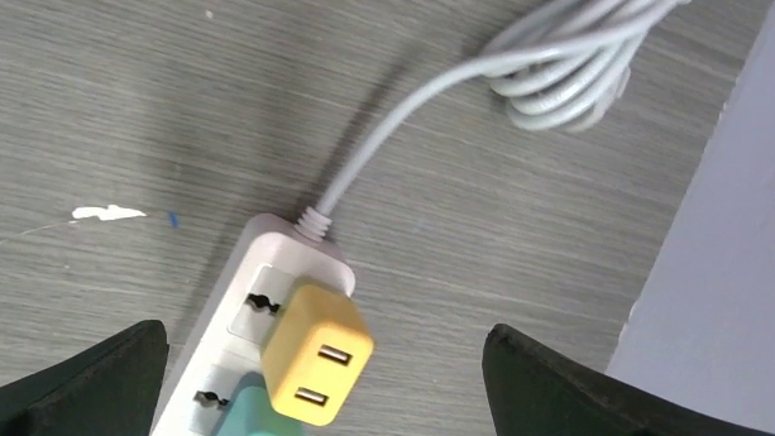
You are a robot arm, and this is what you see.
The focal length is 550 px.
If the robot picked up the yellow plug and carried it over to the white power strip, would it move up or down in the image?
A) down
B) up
B)
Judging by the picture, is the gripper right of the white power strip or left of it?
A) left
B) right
B)
